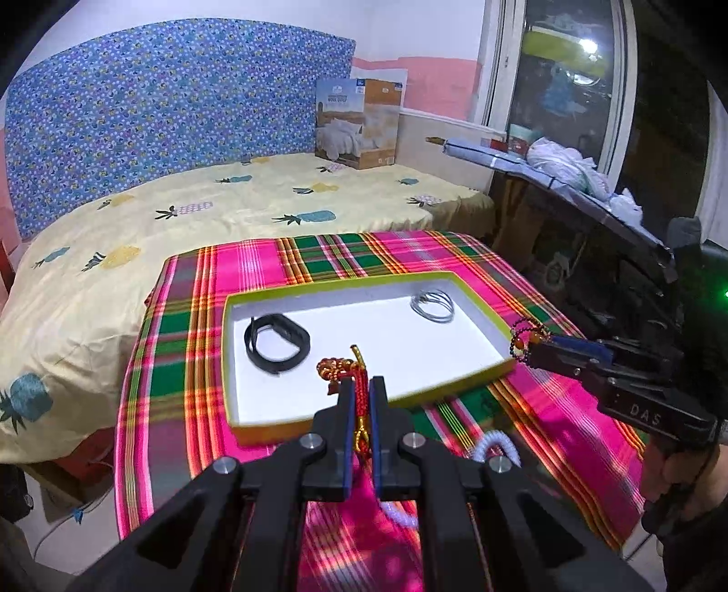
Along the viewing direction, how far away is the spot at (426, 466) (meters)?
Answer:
0.06
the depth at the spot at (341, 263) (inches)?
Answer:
16
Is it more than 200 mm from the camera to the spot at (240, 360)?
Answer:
Yes
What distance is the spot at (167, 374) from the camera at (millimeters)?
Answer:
211
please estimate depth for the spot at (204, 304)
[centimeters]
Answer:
29
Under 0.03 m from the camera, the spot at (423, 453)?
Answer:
No
